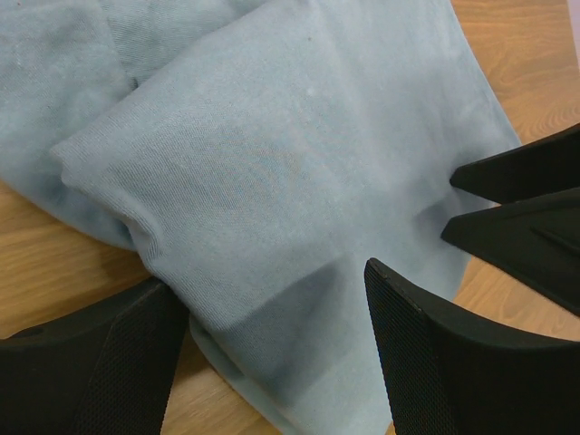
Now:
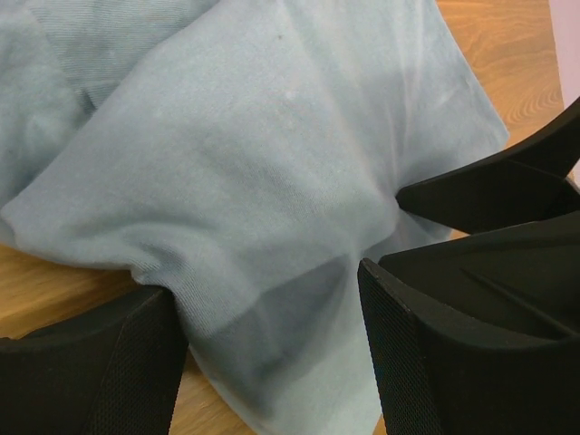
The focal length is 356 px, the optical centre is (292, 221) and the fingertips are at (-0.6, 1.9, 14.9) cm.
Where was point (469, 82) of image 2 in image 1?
[489, 97]
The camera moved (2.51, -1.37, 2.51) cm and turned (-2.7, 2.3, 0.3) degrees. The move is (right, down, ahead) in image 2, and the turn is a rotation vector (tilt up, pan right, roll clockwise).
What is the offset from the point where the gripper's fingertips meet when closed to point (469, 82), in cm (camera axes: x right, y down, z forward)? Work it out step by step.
In image 1: (489, 97)
Lens distortion: small
Without the rotation = (489, 97) rotated by (2.7, -2.3, -0.3) degrees = (473, 80)
Disparity in x = 473 - 469 = 4 px, too small to triangulate
Estimated depth: about 27.5 cm
Right of the camera: about 13.9 cm
Down from the camera: about -10.9 cm
From the fingertips = (right, down, depth) - fingertips = (13.9, -10.9, 27.5) - (-0.6, 1.9, 14.9) = (14.5, -12.8, 12.6) cm
Is that point where the fingertips would close? no
